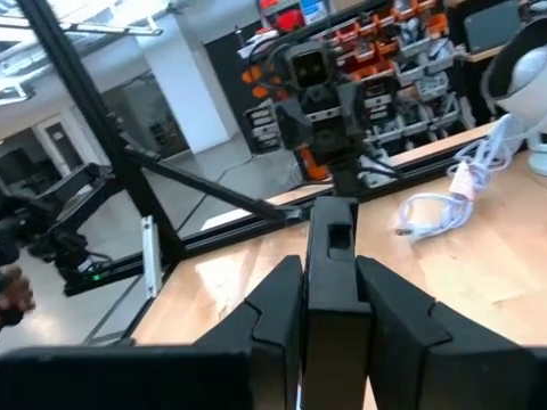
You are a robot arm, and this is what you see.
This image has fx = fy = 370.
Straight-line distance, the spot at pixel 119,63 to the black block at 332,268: 219.0 inches.
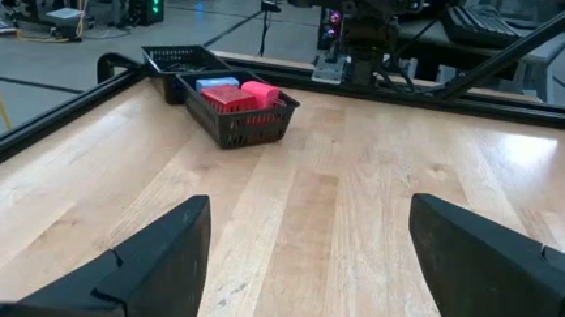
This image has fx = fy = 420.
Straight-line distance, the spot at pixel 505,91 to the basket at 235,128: 25.4 inches.
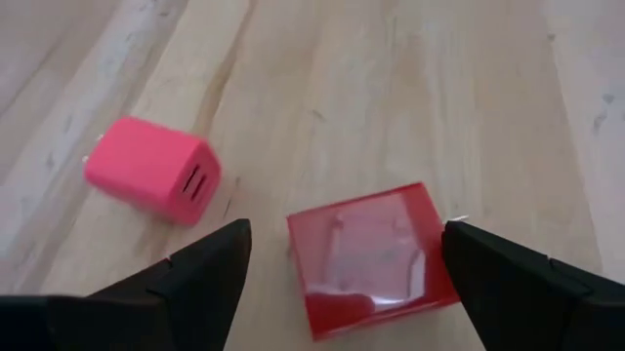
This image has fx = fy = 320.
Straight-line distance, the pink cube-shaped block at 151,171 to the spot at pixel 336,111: 3.6 inches.
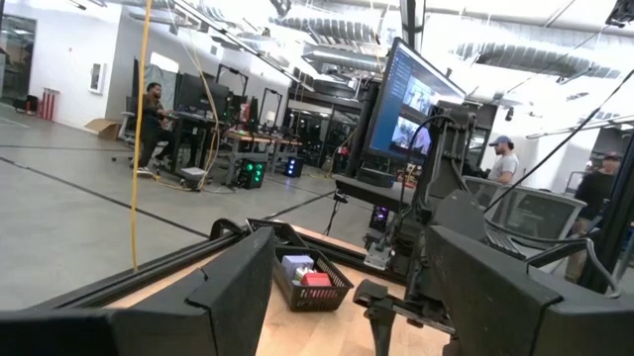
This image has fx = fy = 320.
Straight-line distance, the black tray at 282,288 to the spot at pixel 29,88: 310.7 inches.
